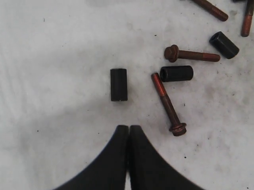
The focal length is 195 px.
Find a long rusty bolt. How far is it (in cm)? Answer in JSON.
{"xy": [168, 103], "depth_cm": 22.1}
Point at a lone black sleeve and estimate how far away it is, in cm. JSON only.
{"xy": [118, 84], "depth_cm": 20.2}
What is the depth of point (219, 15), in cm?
25.5
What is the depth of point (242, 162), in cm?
25.1
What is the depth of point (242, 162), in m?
0.251
